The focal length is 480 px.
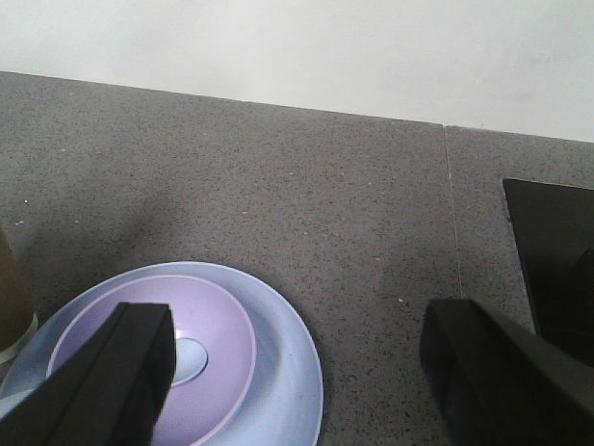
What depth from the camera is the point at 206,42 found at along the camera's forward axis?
0.59 m

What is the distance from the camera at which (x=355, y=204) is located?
508 mm

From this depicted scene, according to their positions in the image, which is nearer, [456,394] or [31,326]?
[456,394]

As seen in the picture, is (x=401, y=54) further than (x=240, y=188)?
Yes

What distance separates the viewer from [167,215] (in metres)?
0.49

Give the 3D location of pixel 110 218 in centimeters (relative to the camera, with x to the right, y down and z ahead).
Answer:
(-18.9, -0.5, 48.5)

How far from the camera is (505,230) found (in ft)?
1.60

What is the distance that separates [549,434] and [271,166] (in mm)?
492

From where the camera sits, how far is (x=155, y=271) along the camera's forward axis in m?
0.40

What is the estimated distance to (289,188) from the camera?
523 millimetres

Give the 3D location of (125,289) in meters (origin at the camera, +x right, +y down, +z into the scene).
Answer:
(-0.126, 0.049, 0.355)

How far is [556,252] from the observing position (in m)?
0.47

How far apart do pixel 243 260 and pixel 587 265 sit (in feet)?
1.07

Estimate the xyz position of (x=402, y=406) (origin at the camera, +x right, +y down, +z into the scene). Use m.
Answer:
(0.078, 0.135, 0.358)

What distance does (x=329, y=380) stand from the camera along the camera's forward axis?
0.37 m

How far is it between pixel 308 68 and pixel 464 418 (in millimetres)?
560

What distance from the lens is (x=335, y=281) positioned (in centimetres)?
43.6

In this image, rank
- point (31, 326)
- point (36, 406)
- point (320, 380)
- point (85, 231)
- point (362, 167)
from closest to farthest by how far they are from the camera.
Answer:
point (36, 406) → point (320, 380) → point (31, 326) → point (85, 231) → point (362, 167)

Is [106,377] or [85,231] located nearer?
[106,377]

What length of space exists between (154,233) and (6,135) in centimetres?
26.2

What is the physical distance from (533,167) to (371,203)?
0.21 meters

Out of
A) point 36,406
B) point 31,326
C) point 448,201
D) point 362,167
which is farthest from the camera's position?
point 362,167

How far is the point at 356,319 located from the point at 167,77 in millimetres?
427
